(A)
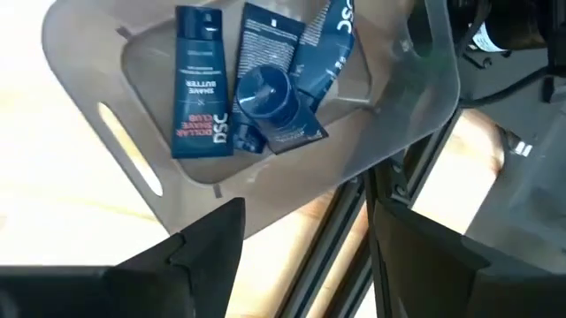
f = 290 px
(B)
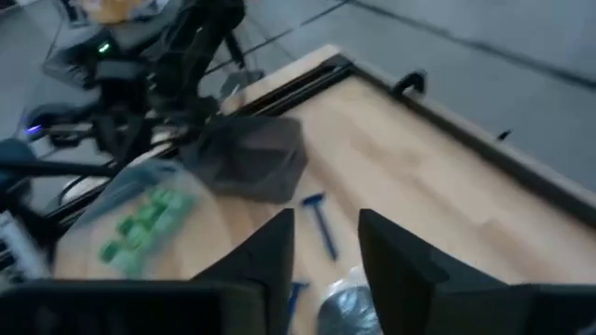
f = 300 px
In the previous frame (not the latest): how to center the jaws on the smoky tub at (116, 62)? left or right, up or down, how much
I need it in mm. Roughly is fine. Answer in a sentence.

Shift 122 millimeters to the left and 50 millimeters up.

